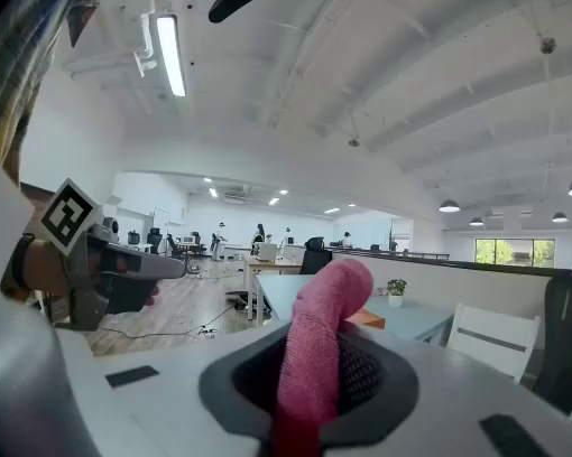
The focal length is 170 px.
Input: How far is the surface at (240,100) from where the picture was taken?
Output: 2.565 metres
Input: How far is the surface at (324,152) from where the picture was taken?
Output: 3.661 metres
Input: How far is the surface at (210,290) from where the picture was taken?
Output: 3.122 metres
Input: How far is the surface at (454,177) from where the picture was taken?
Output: 3.227 metres
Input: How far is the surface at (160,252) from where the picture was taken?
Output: 4.511 metres
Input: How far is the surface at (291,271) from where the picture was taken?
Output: 2.380 metres
